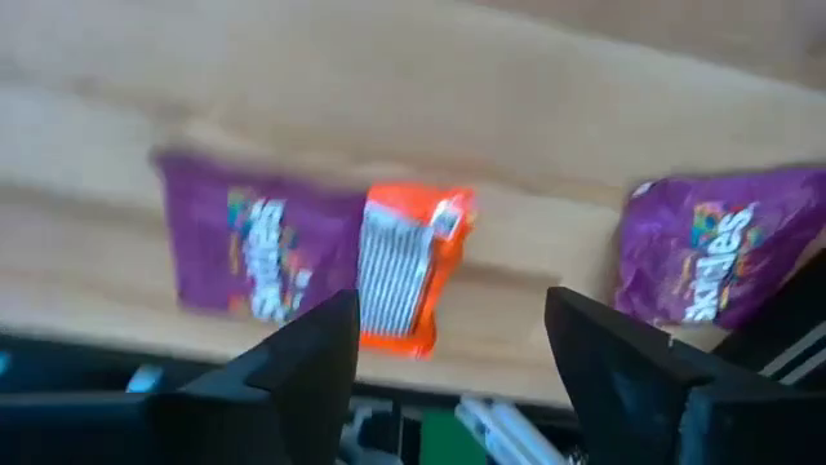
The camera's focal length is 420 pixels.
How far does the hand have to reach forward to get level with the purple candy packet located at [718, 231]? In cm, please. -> Approximately 4.6 cm.
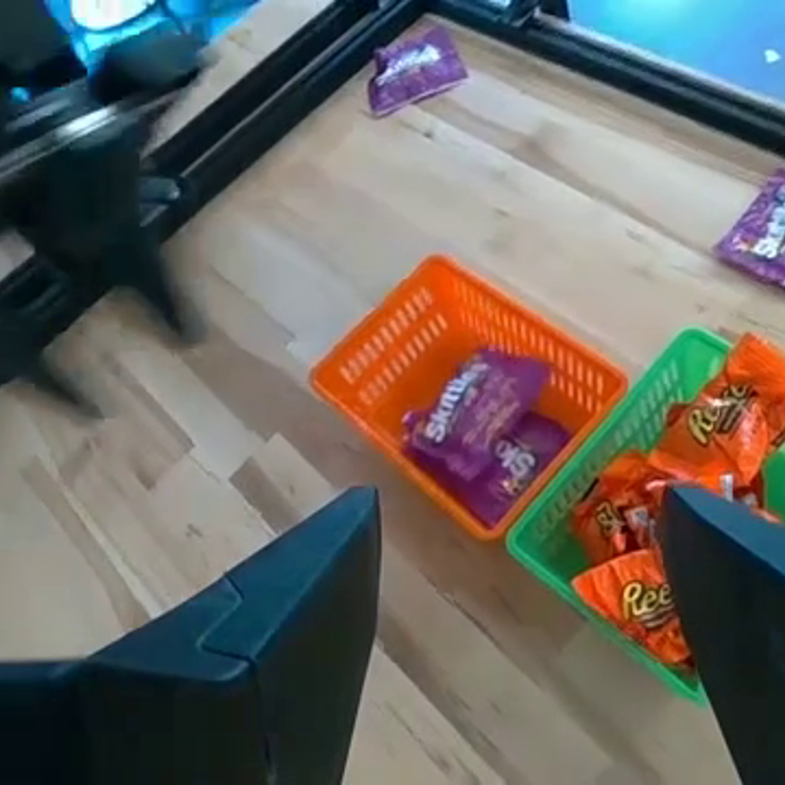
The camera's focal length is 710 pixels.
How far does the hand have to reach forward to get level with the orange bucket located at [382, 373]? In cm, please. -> Approximately 32.9 cm.
